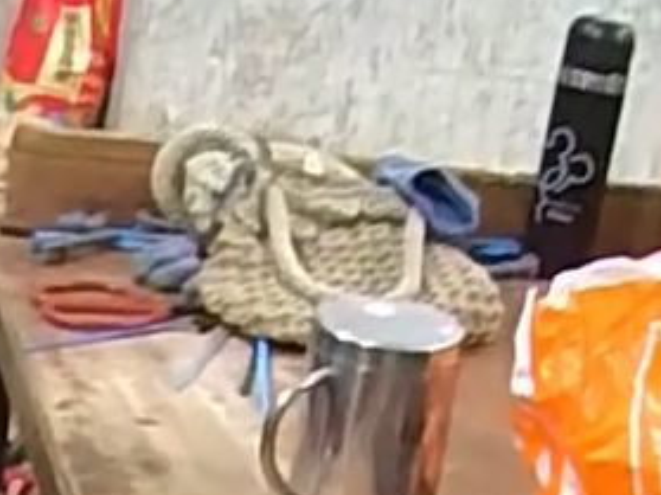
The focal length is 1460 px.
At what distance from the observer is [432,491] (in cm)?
79.8

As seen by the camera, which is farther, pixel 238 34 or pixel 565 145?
pixel 238 34

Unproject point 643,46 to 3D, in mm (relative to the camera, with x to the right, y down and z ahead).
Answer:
(613, -395, 2833)

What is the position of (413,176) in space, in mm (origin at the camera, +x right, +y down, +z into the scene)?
(64, -55, 1123)

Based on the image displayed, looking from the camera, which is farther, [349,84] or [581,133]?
[349,84]

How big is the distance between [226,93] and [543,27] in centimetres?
63.4

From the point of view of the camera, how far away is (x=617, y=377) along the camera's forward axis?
698 millimetres

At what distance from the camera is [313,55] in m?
2.704

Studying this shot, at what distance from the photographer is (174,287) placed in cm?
108.2

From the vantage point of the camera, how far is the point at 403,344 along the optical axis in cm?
72.4

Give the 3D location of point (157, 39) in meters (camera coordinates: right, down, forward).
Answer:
(-0.320, -0.387, 2.733)

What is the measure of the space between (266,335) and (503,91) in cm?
182.9

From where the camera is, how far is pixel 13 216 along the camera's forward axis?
3.932ft

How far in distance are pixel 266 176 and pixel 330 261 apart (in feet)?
0.263

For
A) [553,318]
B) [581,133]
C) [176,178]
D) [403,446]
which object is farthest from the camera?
[581,133]

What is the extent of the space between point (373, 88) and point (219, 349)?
5.939 feet

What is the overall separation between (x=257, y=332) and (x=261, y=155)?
154 mm

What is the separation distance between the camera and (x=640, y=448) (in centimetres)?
68.6

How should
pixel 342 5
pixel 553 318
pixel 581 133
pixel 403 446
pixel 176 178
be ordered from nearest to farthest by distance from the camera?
1. pixel 553 318
2. pixel 403 446
3. pixel 176 178
4. pixel 581 133
5. pixel 342 5

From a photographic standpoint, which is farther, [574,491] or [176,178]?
[176,178]

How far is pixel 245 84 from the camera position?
2763mm

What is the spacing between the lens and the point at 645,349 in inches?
28.14

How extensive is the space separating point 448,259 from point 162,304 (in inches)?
8.49
